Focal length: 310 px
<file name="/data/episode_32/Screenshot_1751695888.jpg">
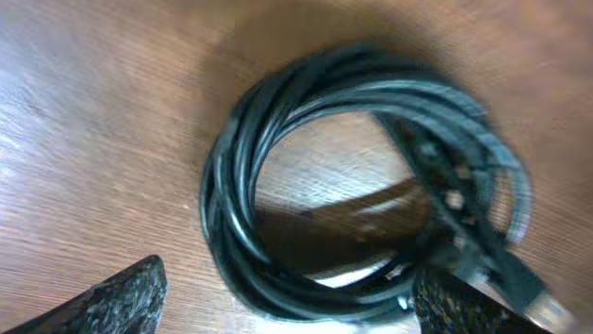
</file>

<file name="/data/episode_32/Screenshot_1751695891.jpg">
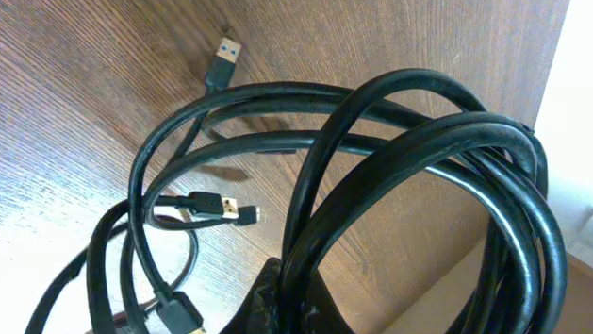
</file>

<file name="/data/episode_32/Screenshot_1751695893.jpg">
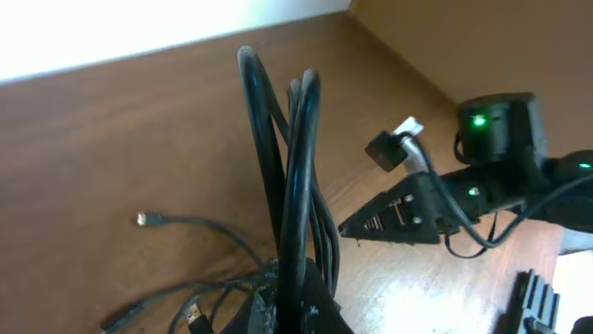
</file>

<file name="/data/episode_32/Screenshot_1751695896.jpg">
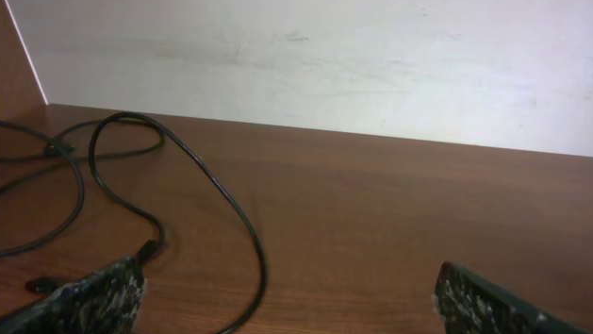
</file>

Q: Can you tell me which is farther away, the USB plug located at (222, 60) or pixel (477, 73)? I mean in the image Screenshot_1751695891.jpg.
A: Pixel (477, 73).
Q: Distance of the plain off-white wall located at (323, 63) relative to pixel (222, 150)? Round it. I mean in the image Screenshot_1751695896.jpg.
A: Roughly 24 cm.
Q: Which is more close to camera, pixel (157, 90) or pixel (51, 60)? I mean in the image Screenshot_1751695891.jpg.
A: Pixel (51, 60).
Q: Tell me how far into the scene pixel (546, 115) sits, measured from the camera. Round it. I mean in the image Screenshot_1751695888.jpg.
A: Roughly 15 cm.
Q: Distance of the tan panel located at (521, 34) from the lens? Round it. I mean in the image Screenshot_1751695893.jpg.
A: Roughly 70 cm.
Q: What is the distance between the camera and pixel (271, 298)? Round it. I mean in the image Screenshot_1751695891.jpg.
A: Roughly 7 cm.
